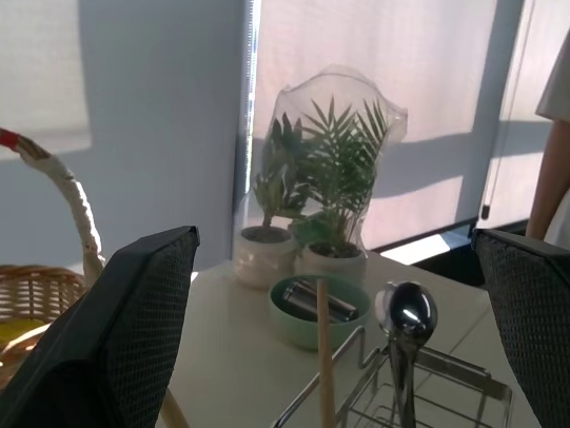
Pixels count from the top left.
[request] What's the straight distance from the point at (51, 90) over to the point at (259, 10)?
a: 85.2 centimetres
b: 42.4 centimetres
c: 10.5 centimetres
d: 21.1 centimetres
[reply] b
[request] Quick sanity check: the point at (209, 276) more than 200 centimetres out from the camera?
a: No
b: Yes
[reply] a
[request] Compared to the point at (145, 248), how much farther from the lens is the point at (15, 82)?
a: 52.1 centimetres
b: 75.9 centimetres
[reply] a
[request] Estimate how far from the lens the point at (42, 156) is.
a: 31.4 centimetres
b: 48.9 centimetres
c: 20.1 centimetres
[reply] a
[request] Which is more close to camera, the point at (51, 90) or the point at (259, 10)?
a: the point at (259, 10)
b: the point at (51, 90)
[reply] b
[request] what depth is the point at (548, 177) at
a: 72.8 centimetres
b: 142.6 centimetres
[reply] a
